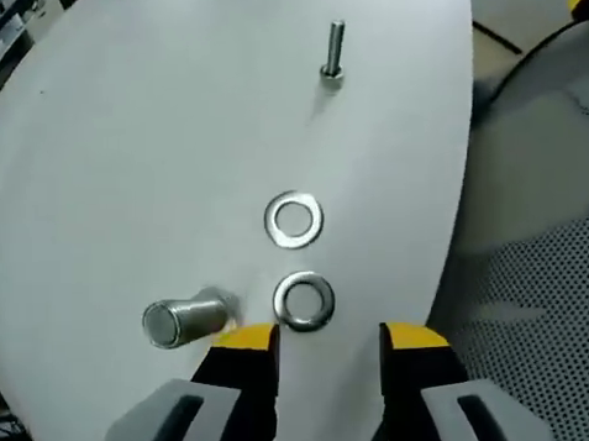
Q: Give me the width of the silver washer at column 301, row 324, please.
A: Best guess: 0.037 m.
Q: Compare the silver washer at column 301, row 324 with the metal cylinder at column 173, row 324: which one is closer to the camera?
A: Looks like the metal cylinder.
